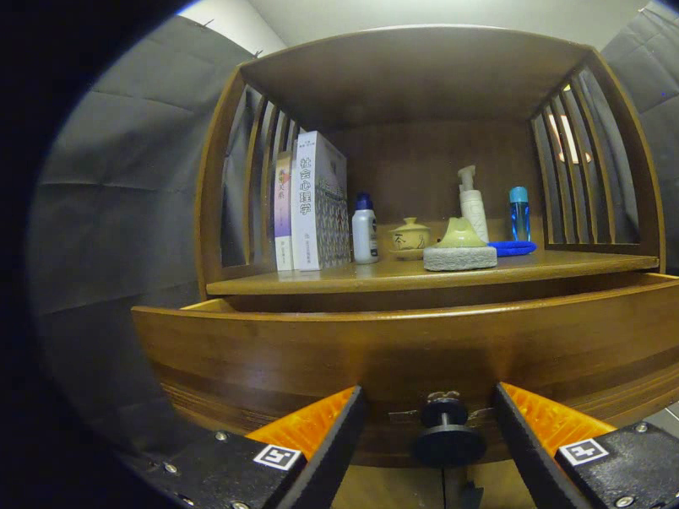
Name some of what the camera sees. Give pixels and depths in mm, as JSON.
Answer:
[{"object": "wooden drawer", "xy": [434, 354], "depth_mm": 133}, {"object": "small lidded pot", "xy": [410, 237], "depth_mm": 448}, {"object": "dark round knob", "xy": [448, 439], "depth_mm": 90}, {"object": "pump bottle", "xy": [473, 203], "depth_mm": 448}, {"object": "blue cloth", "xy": [511, 247], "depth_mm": 365}, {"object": "countertop", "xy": [383, 275], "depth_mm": 264}]

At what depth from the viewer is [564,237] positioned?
0.387 metres

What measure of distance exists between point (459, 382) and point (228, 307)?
0.885 ft

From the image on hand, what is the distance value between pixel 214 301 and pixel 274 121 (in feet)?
1.224

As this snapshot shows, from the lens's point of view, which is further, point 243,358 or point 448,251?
point 448,251

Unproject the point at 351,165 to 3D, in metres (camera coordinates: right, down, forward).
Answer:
(0.017, -0.231, 0.606)

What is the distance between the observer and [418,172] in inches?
22.11

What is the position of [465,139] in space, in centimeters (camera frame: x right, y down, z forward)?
(26.2, -30.7, 52.9)

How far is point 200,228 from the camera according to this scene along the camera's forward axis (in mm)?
302

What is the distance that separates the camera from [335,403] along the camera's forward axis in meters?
0.128

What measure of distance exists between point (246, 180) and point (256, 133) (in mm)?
95

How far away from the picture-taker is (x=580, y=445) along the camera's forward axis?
0.130ft

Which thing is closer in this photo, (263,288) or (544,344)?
(544,344)

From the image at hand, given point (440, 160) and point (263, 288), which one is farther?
point (440, 160)

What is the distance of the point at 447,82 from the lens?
1.248ft

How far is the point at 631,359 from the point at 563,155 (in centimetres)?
43.6

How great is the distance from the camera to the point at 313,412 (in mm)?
116

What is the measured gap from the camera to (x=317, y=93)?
43.7 cm
